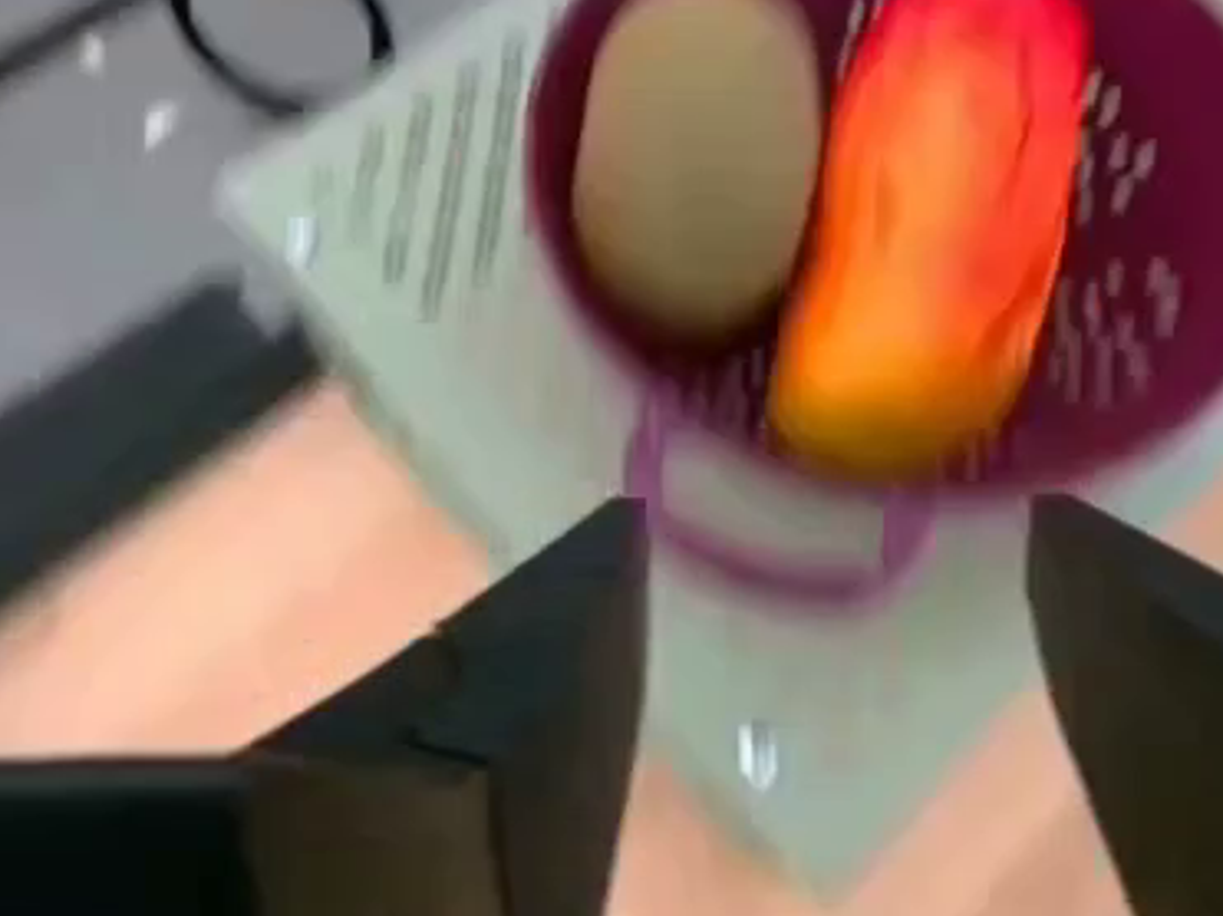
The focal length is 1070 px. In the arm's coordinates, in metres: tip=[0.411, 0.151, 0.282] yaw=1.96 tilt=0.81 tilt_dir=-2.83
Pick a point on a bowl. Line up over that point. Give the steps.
Bowl: pixel (1218, 176)
Where the gripper would land: (736, 708)
Error right in the picture ≈ 0.095 m
Error up in the picture ≈ 0.098 m
Picture right, in the arm's axes = (cos(yaw), sin(yaw)) = (cos(1.96), sin(1.96)) = (-0.379, 0.925)
Picture up, in the arm's axes = (-sin(yaw), cos(yaw)) = (-0.925, -0.379)
Move = error right · picture right + error up · picture up = 0.095 · (-0.379, 0.925) + 0.098 · (-0.925, -0.379) = (-0.127, 0.051) m
New position = tip + move = (0.411, 0.151) + (-0.127, 0.051) = (0.284, 0.202) m
Distance to move = √((-0.127)² + 0.051²) = 0.137 m
Lined up before the move (within 0.02 m)? 0.137 ≥ 0.02, so no
